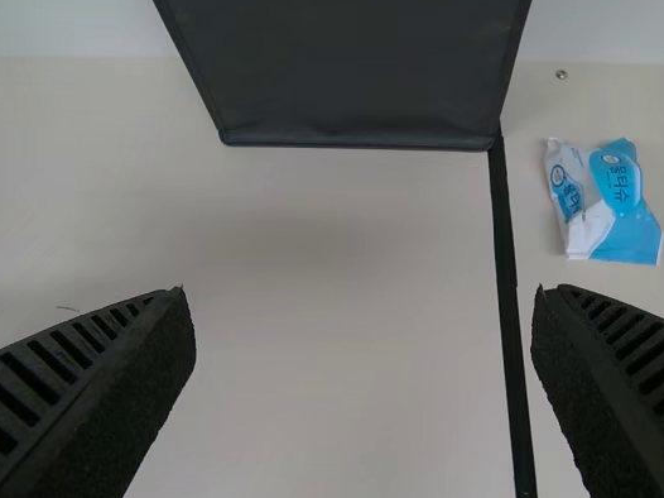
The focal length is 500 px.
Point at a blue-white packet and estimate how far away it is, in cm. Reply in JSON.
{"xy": [606, 221], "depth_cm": 45.0}
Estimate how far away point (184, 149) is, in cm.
53.7
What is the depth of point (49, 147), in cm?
53.7
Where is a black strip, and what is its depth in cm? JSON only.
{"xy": [500, 192], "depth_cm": 51.8}
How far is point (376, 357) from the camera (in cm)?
44.2
